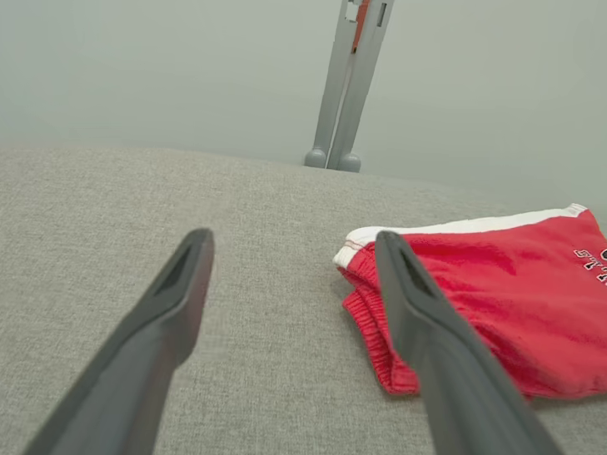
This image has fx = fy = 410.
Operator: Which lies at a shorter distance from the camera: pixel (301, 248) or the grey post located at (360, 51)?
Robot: Pixel (301, 248), by the look of it.
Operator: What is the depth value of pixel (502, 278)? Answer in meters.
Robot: That's 0.291 meters.
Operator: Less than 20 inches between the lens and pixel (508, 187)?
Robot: no
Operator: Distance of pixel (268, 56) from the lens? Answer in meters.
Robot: Roughly 0.652 meters from the viewpoint.
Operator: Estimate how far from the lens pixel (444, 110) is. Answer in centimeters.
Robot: Pixel (444, 110) sits about 73.0 centimeters away.
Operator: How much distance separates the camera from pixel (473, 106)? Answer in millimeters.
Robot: Roughly 730 millimeters.
